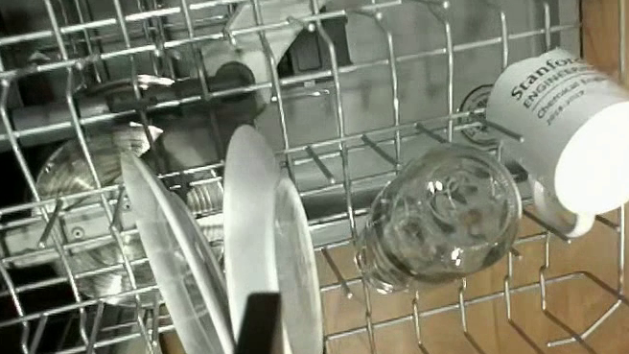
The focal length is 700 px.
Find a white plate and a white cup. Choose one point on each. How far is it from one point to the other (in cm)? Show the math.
White plate: pixel (267, 238), depth ≈ 36.8 cm
White cup: pixel (591, 130), depth ≈ 42.7 cm
Gap across the image ≈ 20.1 cm
Depth gap = 42.7 − 36.8 = 5.9 cm
Straight-line distance = √(gap across the image² + depth gap²) = √(20.1² + 5.9²) = 20.9 cm
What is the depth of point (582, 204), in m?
0.46
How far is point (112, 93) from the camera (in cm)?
45.5
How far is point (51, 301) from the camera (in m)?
0.52
